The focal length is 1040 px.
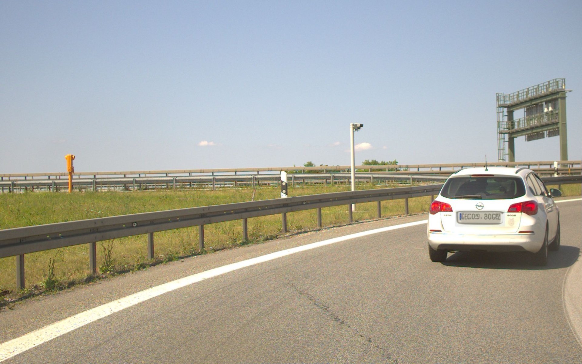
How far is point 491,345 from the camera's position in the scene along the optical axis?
8.84 m

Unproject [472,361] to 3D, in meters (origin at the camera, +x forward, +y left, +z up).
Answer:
(8.18, -1.44, -1.43)

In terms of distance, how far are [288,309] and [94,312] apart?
2.00 metres

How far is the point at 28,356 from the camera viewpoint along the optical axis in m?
8.02

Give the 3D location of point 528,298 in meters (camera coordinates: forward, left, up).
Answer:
(11.99, -2.76, -1.38)

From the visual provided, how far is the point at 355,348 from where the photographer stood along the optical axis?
8569 mm

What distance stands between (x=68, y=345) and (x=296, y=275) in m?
5.80

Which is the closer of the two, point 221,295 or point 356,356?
point 356,356

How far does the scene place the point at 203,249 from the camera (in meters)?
17.4

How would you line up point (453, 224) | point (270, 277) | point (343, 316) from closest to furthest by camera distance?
point (343, 316), point (270, 277), point (453, 224)

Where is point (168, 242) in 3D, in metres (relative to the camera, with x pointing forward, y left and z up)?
(19.23, 2.24, -1.18)

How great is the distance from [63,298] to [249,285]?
2.44 meters

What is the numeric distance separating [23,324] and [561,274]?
8.12 metres

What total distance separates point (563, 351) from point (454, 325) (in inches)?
57.3

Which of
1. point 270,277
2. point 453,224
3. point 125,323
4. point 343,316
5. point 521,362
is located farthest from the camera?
point 453,224

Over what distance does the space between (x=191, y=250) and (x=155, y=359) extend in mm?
9452

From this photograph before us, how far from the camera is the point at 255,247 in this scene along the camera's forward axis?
18043mm

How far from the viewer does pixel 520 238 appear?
1448cm

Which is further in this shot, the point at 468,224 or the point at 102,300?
the point at 468,224

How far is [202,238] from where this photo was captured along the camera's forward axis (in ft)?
66.4

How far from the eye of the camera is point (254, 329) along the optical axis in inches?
372

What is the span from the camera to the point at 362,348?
8.72 metres

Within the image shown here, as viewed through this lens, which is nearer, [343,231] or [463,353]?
[463,353]
